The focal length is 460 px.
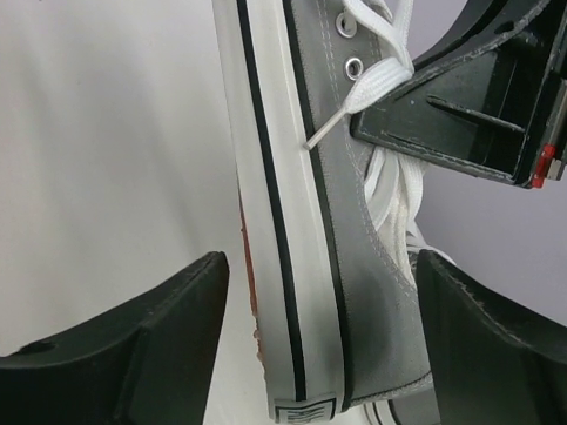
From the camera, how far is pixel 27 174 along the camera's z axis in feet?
0.930

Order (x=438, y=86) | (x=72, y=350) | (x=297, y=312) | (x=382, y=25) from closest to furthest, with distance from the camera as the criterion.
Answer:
(x=72, y=350), (x=297, y=312), (x=382, y=25), (x=438, y=86)

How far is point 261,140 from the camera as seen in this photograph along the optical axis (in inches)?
5.56

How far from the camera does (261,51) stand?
0.472 feet

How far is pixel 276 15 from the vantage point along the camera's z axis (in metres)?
0.145

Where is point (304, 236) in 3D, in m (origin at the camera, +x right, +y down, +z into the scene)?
(0.006, 0.007, 0.138)

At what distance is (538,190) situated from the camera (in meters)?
0.568

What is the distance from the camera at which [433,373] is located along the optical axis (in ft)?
0.404

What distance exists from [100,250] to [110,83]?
0.467 ft

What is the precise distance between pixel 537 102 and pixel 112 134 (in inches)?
10.93

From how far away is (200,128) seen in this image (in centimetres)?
40.8

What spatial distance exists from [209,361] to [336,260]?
1.84 inches

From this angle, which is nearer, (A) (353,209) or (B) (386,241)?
(A) (353,209)

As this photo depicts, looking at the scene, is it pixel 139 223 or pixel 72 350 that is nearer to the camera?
pixel 72 350

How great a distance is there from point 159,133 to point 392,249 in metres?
0.250

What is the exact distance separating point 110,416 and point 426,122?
0.164 metres

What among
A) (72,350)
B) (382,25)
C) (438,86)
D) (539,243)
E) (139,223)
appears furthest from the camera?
(539,243)

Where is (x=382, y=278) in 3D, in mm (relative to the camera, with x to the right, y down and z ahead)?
(33, 22, 152)

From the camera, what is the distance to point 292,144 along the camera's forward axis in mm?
140

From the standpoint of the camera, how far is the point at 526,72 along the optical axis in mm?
197

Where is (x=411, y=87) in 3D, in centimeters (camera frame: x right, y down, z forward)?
(5.3, -5.1, 18.4)

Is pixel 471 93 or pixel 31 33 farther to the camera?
pixel 31 33

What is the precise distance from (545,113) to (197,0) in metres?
0.416
